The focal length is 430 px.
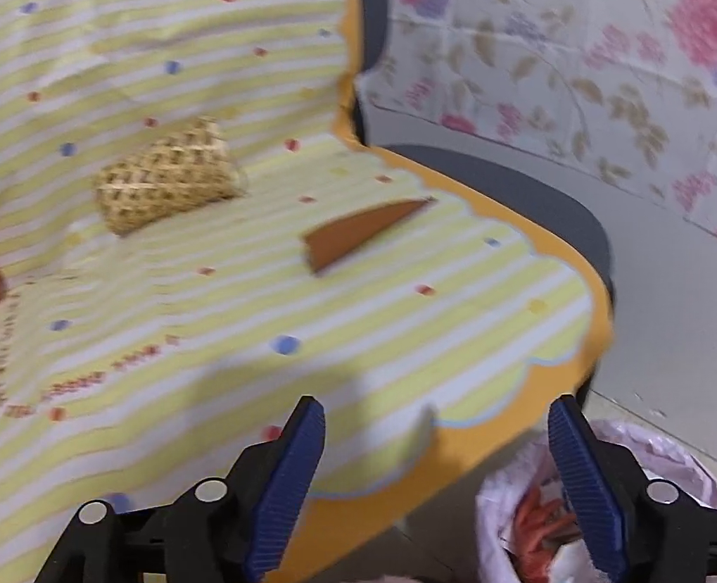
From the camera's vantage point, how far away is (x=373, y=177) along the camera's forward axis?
0.444 meters

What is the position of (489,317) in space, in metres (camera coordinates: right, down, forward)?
(0.083, 0.016, 0.266)

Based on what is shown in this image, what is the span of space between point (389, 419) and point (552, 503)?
0.981 feet

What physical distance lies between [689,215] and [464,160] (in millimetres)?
338

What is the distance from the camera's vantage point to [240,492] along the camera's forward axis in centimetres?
7.9

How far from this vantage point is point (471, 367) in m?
0.242

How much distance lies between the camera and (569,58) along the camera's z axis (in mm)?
496

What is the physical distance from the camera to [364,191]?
0.420 meters

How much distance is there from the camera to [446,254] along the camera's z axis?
0.320 metres

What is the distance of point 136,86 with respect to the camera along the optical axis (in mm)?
363

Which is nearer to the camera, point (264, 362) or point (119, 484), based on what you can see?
point (119, 484)

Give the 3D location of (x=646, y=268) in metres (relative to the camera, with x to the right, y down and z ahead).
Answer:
(0.433, -0.037, 0.553)

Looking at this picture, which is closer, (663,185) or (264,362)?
(264,362)

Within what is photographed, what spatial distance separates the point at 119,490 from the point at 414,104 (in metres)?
0.757

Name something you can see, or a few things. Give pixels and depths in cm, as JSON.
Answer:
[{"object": "chair", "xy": [184, 267], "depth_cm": 32.5}]

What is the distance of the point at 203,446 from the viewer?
7.99 inches

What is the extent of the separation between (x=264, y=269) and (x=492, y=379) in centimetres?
18.1

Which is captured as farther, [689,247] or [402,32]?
[402,32]
